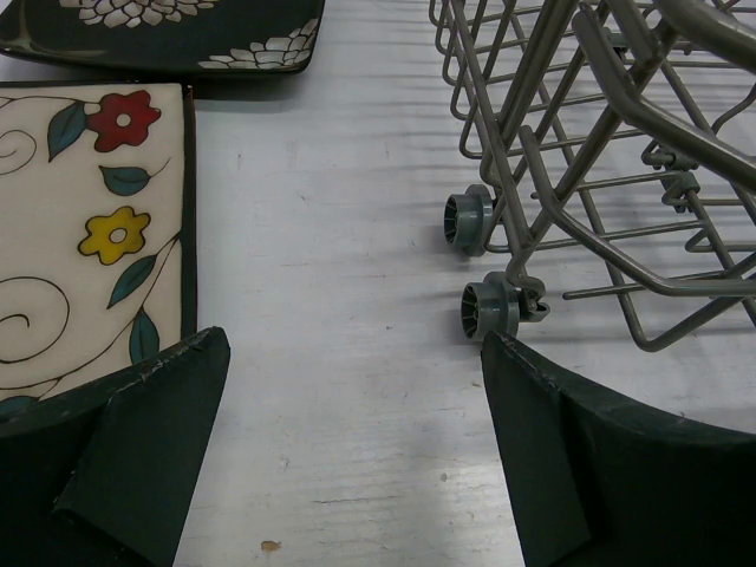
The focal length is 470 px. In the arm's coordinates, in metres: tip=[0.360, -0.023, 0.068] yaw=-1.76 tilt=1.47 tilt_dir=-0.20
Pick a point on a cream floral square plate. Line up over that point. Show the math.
Cream floral square plate: at (98, 268)
Where the gripper would land: (343, 403)
Error right in the image ≈ -0.115 m
Error up in the image ≈ 0.054 m
Image right, in the arm's axes = (cos(yaw), sin(yaw)) = (cos(-1.76), sin(-1.76)) = (-0.188, -0.982)
Image up, in the arm's axes = (-sin(yaw), cos(yaw)) = (0.982, -0.188)
Move = error right · image right + error up · image up = -0.115 · (-0.188, -0.982) + 0.054 · (0.982, -0.188) = (0.075, 0.103) m
New position = tip + move = (0.360, -0.023) + (0.075, 0.103) = (0.435, 0.080) m
Length of the move = √(0.075² + 0.103²) = 0.127 m
Lined up before moving (within 0.02 m)? 0.127 ≥ 0.02, so no
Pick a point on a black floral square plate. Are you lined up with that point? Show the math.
Black floral square plate: at (195, 38)
Where the gripper would land: (343, 403)
Error right in the image ≈ -0.110 m
Error up in the image ≈ 0.242 m
Image right, in the arm's axes = (cos(yaw), sin(yaw)) = (cos(-1.76), sin(-1.76)) = (-0.188, -0.982)
Image up, in the arm's axes = (-sin(yaw), cos(yaw)) = (0.982, -0.188)
Move = error right · image right + error up · image up = -0.110 · (-0.188, -0.982) + 0.242 · (0.982, -0.188) = (0.258, 0.063) m
New position = tip + move = (0.360, -0.023) + (0.258, 0.063) = (0.618, 0.040) m
Length of the move = √(0.258² + 0.063²) = 0.266 m
Lined up (within 0.02 m)? 0.266 ≥ 0.02, so no
